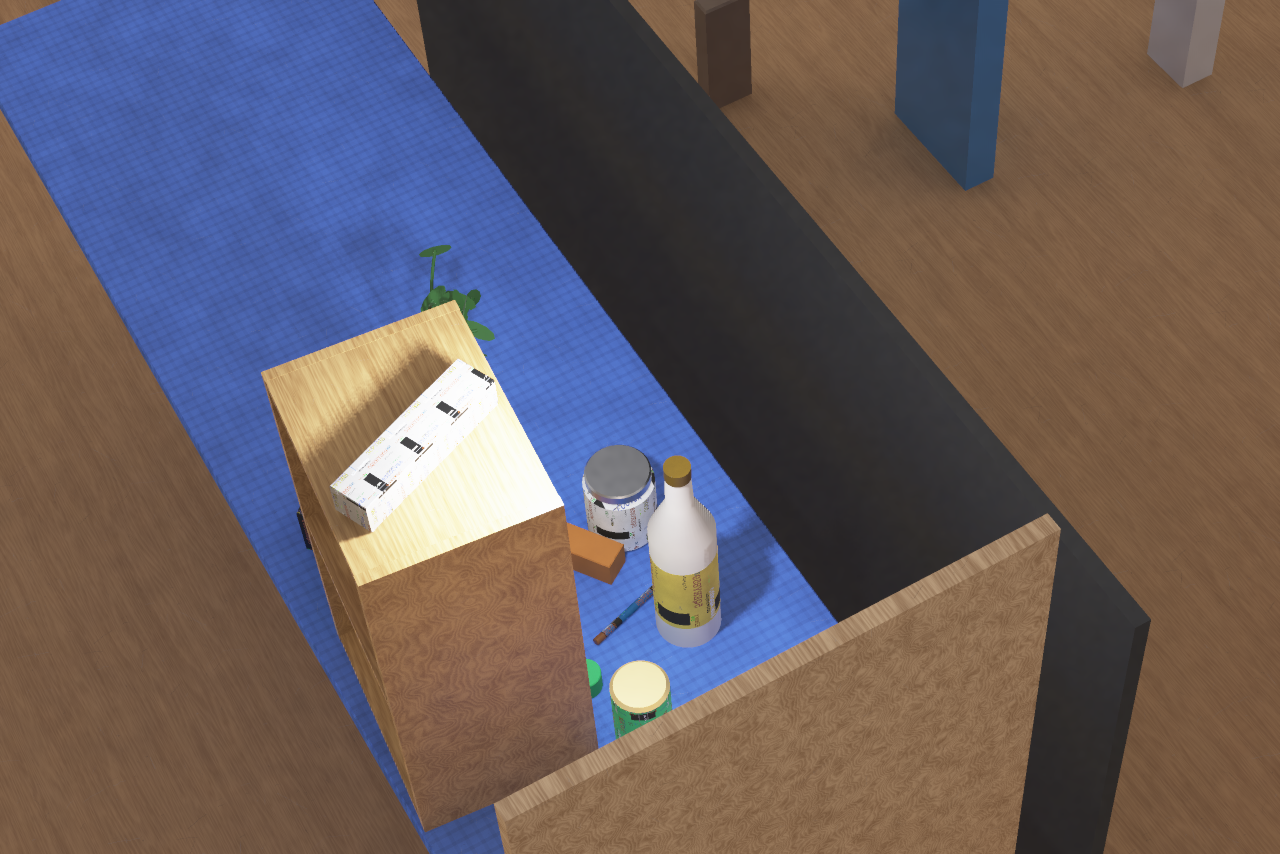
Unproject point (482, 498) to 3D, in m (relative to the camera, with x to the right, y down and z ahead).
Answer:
(-0.151, 0.069, 2.332)

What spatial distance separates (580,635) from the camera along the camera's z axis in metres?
2.505

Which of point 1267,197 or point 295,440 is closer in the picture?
point 295,440

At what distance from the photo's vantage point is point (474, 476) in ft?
7.705

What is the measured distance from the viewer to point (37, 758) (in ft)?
12.530

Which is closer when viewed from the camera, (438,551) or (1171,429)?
(438,551)

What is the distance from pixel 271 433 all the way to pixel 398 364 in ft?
2.038

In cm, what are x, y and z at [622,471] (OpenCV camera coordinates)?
(-2.0, 5.2, 281.3)

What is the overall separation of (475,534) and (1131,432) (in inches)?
79.93

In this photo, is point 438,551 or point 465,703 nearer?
point 438,551

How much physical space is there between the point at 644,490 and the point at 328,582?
14.86 inches

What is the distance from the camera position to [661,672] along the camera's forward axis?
2.633m

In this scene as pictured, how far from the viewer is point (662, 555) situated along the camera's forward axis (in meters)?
2.655

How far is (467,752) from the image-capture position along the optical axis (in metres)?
2.582

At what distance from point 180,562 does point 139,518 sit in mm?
123

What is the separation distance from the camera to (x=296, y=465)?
8.374 feet

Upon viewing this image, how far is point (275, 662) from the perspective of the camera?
390.2 cm
